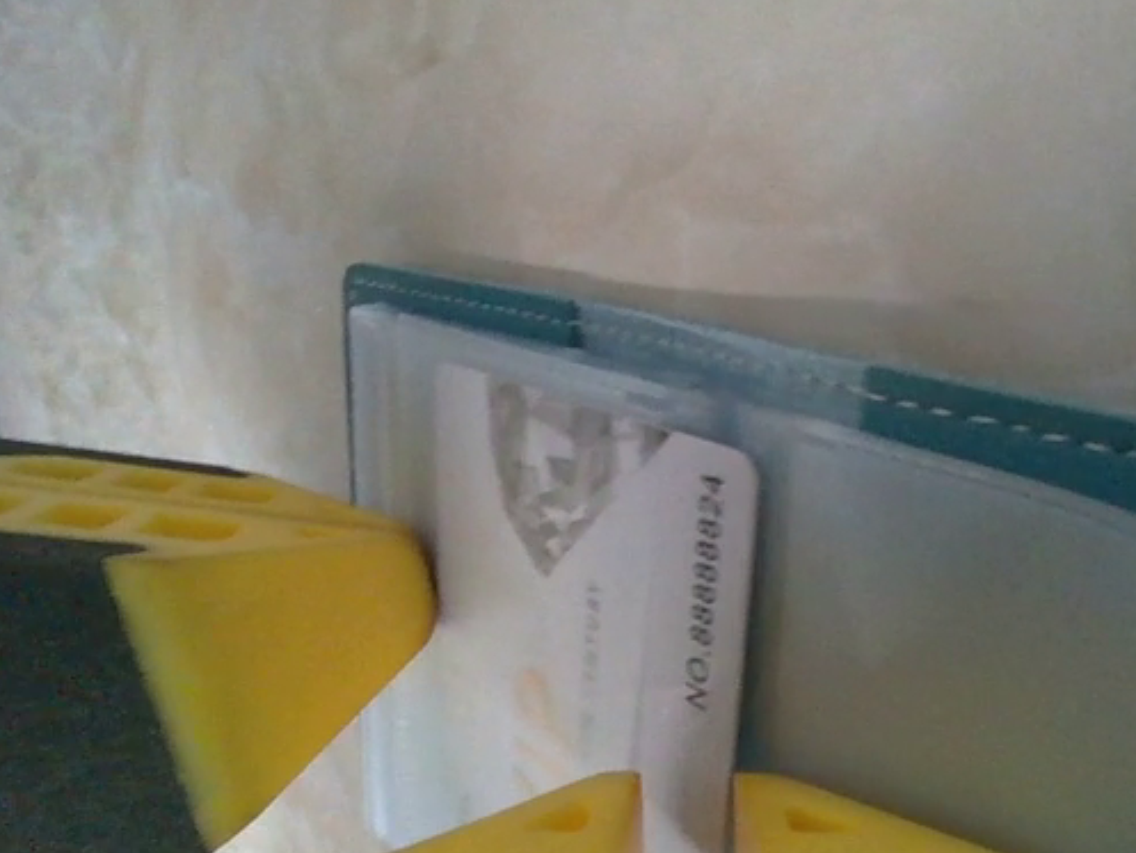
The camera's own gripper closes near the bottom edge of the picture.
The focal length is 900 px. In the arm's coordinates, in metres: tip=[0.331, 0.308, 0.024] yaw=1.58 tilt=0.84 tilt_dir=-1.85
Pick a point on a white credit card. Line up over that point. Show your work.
White credit card: at (622, 584)
Spot straight below the gripper: (735, 794)
Offset right in the image ≈ -0.017 m
Offset up in the image ≈ 0.020 m
Image right, in the arm's axes = (cos(yaw), sin(yaw)) = (cos(1.58), sin(1.58)) = (-0.009, 1.000)
Image up, in the arm's axes = (-sin(yaw), cos(yaw)) = (-1.000, -0.009)
Move = offset right * image right + offset up * image up = -0.017 * (-0.009, 1.000) + 0.020 * (-1.000, -0.009) = (-0.020, -0.017) m
Goal = tip + move = (0.331, 0.308) + (-0.020, -0.017) = (0.311, 0.291) m
Length of the move = sqrt((-0.020)^2 + (-0.017)^2) = 0.026 m
Lined up already (within 0.02 m)? 0.026 >= 0.02, so no
